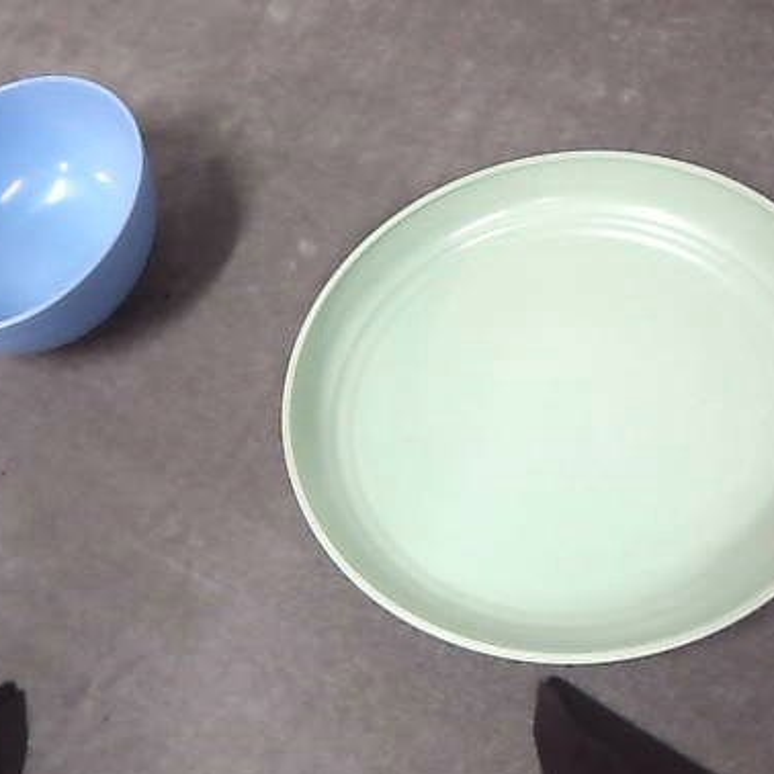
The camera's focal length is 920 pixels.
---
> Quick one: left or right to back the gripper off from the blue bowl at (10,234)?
right
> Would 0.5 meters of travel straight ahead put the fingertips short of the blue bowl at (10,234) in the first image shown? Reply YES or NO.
NO
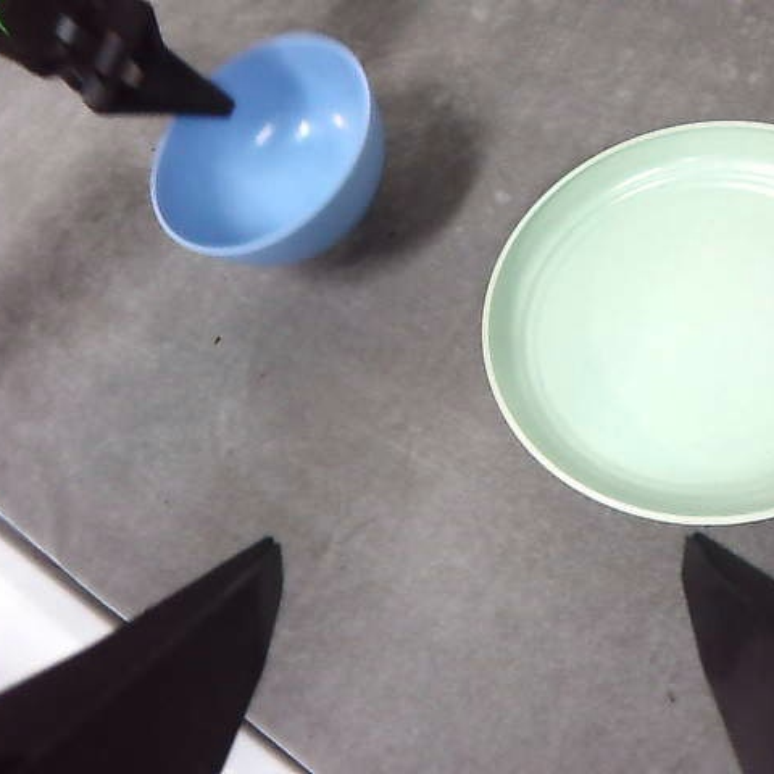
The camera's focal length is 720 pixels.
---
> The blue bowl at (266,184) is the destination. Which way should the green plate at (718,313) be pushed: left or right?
left
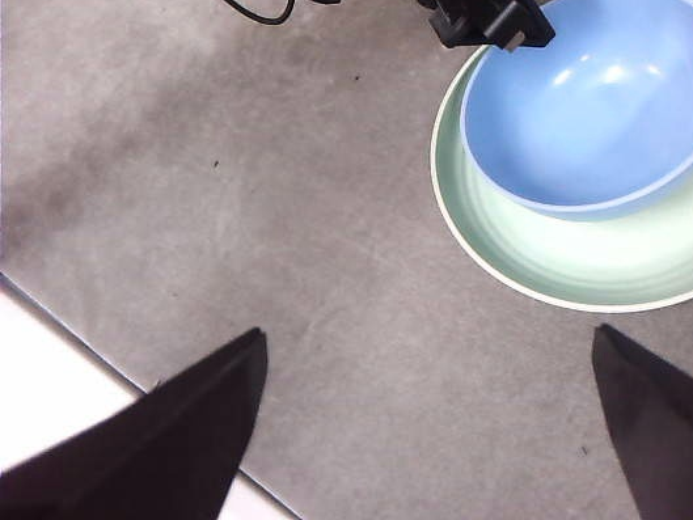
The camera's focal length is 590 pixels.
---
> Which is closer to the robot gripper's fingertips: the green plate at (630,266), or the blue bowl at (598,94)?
the green plate
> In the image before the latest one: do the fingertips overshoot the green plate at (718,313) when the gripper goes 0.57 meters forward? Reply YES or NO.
YES
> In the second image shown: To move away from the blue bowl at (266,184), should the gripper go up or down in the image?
down
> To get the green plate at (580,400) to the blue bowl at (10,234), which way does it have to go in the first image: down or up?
up
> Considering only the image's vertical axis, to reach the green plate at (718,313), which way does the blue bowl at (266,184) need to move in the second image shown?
down
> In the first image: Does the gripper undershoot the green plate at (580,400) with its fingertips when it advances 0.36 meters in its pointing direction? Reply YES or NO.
NO
